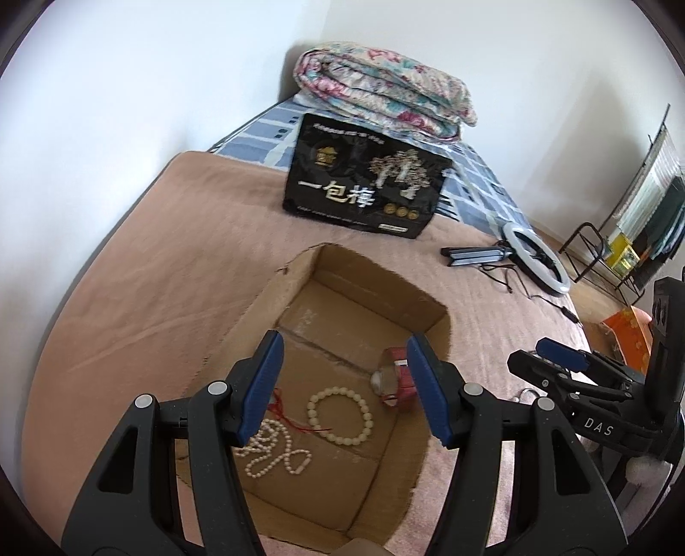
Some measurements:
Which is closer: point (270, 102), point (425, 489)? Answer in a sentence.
In the depth comparison of point (270, 102) and point (425, 489), the closer one is point (425, 489).

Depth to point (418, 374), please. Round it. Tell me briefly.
Point (418, 374) is at a depth of 4 inches.

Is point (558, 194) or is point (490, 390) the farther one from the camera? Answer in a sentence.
Between point (558, 194) and point (490, 390), the one lying at greater depth is point (558, 194).

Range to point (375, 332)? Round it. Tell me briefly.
Measured from the camera, point (375, 332) is 11 inches away.

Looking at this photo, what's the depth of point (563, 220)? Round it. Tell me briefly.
The camera depth at point (563, 220) is 63 inches.

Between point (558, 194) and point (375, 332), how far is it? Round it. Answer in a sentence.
Taking depth into account, point (375, 332) and point (558, 194) are 82 inches apart.

